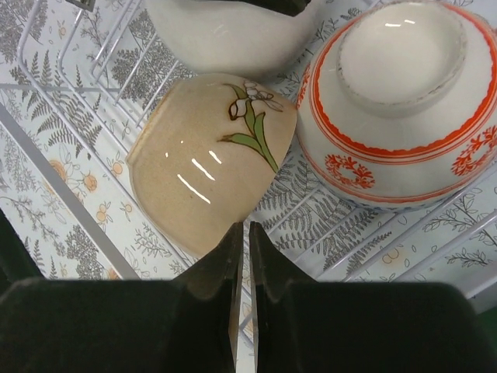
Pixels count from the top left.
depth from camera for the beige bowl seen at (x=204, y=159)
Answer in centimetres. Approximately 14.4cm
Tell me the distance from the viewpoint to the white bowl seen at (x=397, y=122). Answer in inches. Approximately 5.1in
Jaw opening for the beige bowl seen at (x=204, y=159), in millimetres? Approximately 68mm
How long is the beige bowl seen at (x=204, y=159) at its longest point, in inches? Approximately 3.8in
